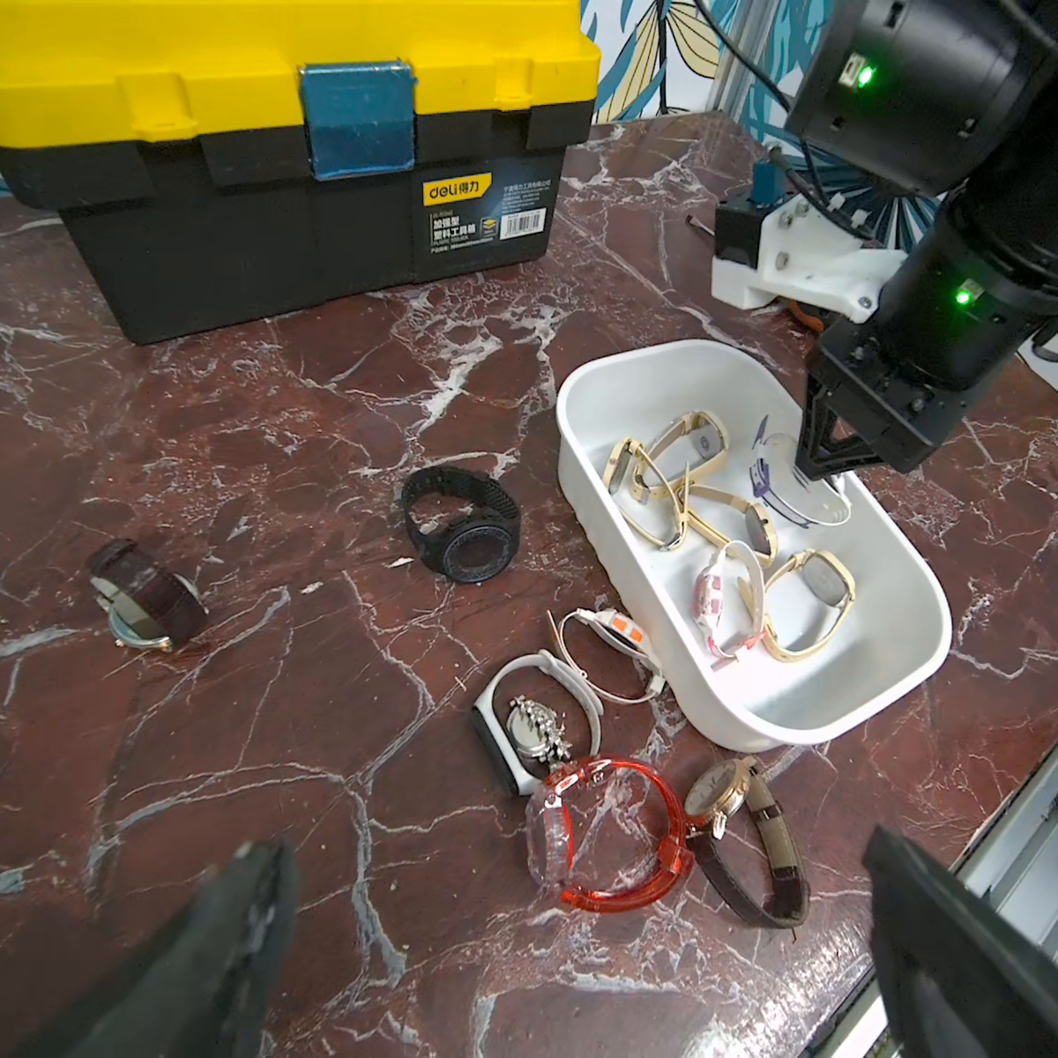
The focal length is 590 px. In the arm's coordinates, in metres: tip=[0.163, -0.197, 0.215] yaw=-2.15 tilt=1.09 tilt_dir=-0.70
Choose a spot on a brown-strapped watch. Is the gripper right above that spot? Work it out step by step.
Brown-strapped watch: pixel (730, 787)
Spot straight below the gripper: (474, 927)
Offset right in the image: about 0.113 m
Offset up in the image: about 0.051 m
Image right, in the arm's axes = (cos(yaw), sin(yaw)) = (cos(-2.15), sin(-2.15)) = (-0.547, -0.837)
Image up, in the arm's axes = (-sin(yaw), cos(yaw)) = (0.837, -0.547)
Move = offset right * image right + offset up * image up = 0.113 * (-0.547, -0.837) + 0.051 * (0.837, -0.547) = (-0.019, -0.122) m
New position = tip + move = (0.163, -0.197) + (-0.019, -0.122) = (0.144, -0.319) m
Distance to move = sqrt((-0.019)^2 + (-0.122)^2) = 0.123 m
Lined up (within 0.02 m)? 0.123 >= 0.02, so no
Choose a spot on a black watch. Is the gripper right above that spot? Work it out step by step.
Black watch: pixel (471, 548)
Spot straight below the gripper: (474, 927)
Offset right in the image: about -0.021 m
Offset up in the image: about 0.167 m
Image right, in the arm's axes = (cos(yaw), sin(yaw)) = (cos(-2.15), sin(-2.15)) = (-0.547, -0.837)
Image up, in the arm's axes = (-sin(yaw), cos(yaw)) = (0.837, -0.547)
Move = offset right * image right + offset up * image up = -0.021 * (-0.547, -0.837) + 0.167 * (0.837, -0.547) = (0.151, -0.074) m
New position = tip + move = (0.163, -0.197) + (0.151, -0.074) = (0.314, -0.271) m
Distance to move = sqrt(0.151^2 + (-0.074)^2) = 0.168 m
Lined up (within 0.02 m)? 0.168 >= 0.02, so no
